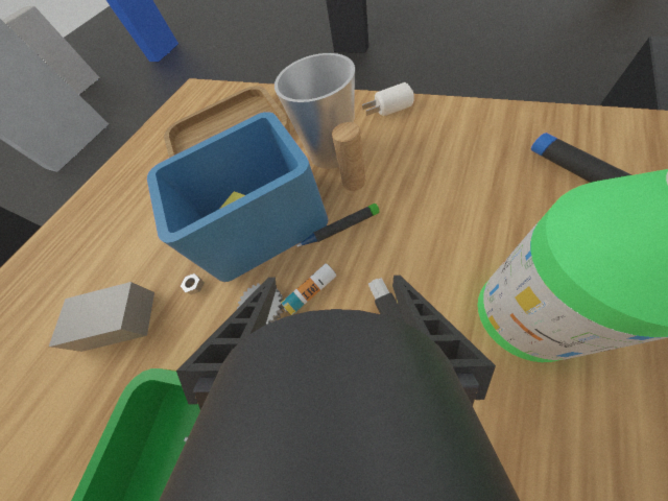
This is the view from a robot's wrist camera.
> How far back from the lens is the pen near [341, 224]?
247 millimetres from the camera.
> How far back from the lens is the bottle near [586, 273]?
100 millimetres from the camera.
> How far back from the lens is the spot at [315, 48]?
1928 millimetres from the camera.
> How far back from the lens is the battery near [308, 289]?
217 millimetres from the camera.
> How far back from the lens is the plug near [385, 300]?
203 millimetres from the camera.
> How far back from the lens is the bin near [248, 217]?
202 millimetres from the camera.
